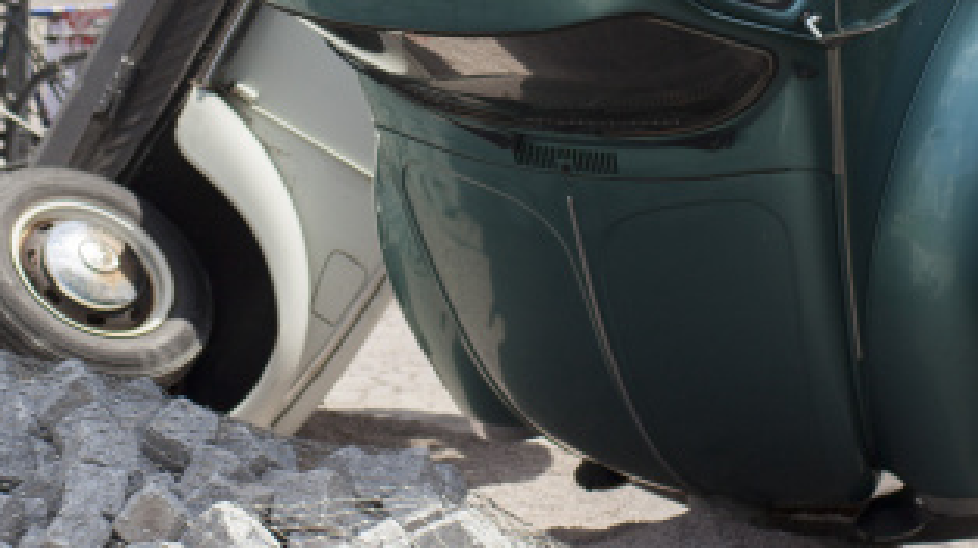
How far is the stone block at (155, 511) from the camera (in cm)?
464.1
